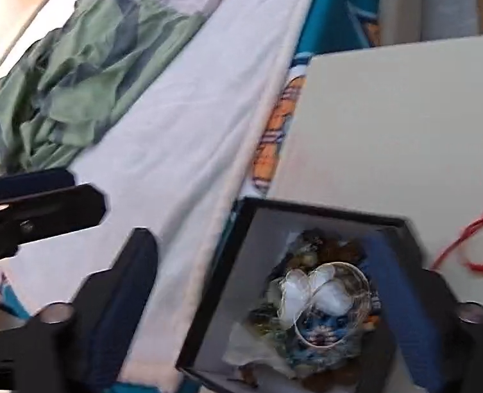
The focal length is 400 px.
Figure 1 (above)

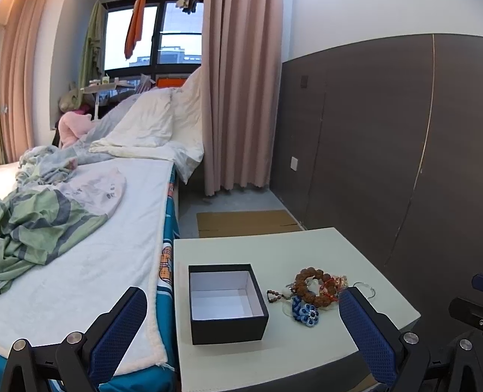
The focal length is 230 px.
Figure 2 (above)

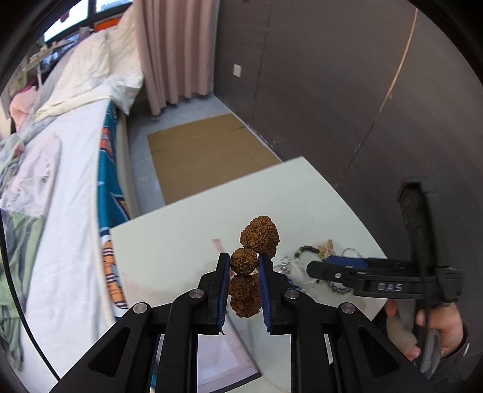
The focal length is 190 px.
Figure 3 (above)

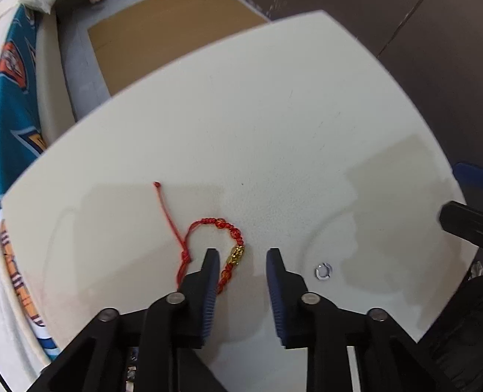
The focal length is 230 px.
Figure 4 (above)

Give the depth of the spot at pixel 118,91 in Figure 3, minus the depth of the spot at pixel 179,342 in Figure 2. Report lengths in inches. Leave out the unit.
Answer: 15.4
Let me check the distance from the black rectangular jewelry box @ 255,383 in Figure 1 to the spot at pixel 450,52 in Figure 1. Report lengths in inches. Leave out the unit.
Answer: 10.9
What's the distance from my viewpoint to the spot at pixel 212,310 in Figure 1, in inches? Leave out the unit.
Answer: 9.1
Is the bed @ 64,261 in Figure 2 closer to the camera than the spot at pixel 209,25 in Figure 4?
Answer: yes
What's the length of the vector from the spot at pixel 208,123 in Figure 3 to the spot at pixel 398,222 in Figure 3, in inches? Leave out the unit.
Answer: 51.4
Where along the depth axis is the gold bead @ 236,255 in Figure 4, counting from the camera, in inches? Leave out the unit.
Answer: 6.1
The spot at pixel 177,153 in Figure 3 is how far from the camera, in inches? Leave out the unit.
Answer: 40.6
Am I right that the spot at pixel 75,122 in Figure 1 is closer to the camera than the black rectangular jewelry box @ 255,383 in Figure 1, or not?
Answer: no
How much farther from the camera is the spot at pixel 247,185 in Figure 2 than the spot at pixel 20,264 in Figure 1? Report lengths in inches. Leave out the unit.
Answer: 66.5
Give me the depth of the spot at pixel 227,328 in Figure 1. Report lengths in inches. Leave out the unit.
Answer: 9.3
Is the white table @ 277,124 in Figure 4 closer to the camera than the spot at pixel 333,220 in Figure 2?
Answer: yes
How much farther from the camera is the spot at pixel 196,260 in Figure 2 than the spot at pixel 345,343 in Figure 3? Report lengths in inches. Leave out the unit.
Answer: 16.1
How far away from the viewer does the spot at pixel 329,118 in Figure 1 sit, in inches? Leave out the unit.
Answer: 12.3
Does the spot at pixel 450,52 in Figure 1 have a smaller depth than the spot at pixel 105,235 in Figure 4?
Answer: no
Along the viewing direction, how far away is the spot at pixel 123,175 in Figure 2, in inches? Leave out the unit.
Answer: 35.7
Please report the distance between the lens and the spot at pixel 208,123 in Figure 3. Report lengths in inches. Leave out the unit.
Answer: 48.9
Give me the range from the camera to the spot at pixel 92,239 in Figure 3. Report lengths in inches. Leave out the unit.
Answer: 9.9
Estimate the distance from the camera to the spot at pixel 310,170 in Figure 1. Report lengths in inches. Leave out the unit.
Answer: 11.8
